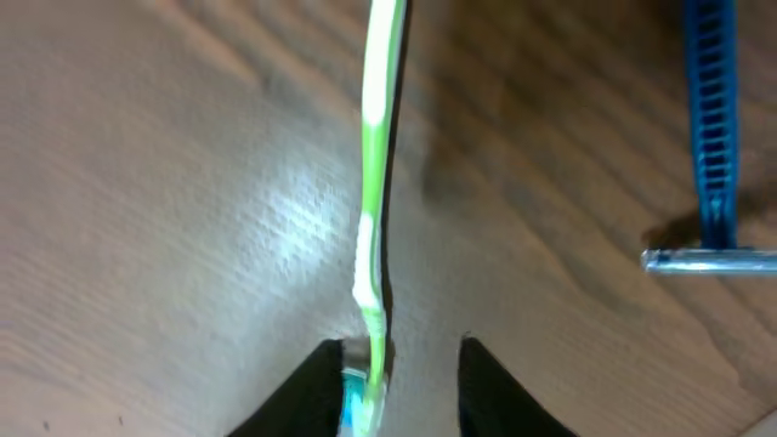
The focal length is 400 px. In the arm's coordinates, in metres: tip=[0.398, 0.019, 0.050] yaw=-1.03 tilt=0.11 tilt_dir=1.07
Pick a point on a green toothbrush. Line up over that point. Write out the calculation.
Green toothbrush: at (379, 145)
Spot straight below the gripper: (399, 250)
Offset right in the picture ~ -0.008 m
Offset up in the picture ~ 0.042 m
Picture right, in the arm's axes = (cos(yaw), sin(yaw)) = (cos(-1.03), sin(-1.03)) = (0.515, -0.857)
Picture up, in the arm's axes = (-sin(yaw), cos(yaw)) = (0.857, 0.515)
Move = offset right * picture right + offset up * picture up = -0.008 * (0.515, -0.857) + 0.042 * (0.857, 0.515) = (0.032, 0.028) m
Target = tip + move = (0.398, 0.019) + (0.032, 0.028) = (0.430, 0.047) m
Length of the move = sqrt(0.032**2 + 0.028**2) = 0.043 m
Lined up before moving (within 0.02 m)? 0.043 >= 0.02, so no
